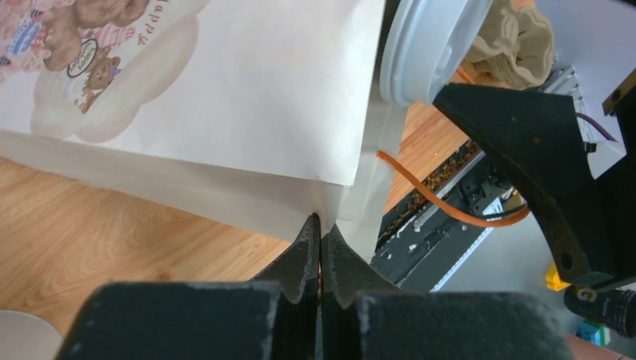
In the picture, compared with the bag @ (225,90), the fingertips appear lower.
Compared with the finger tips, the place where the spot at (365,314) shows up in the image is lower.
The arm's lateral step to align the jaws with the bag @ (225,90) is 33 millimeters to the left.
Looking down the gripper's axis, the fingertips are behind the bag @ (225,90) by 16 millimeters.
